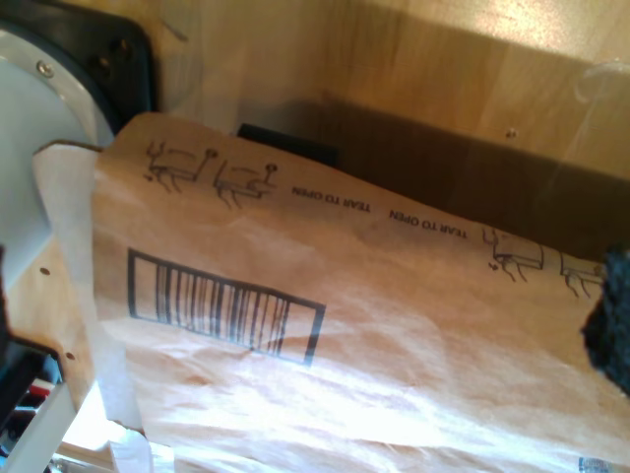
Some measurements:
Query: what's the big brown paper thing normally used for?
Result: holding items for mailing
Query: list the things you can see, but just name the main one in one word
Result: package
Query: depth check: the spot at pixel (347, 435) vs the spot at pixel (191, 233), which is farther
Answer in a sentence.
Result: The spot at pixel (347, 435) sits farther back.
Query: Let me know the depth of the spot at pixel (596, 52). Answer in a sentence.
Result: It's 233mm away.
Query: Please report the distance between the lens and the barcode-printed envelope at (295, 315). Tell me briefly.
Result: 219mm, roughly.
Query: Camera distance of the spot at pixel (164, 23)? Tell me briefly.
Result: About 270mm from the camera.
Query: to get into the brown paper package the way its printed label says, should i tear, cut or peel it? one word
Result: tear
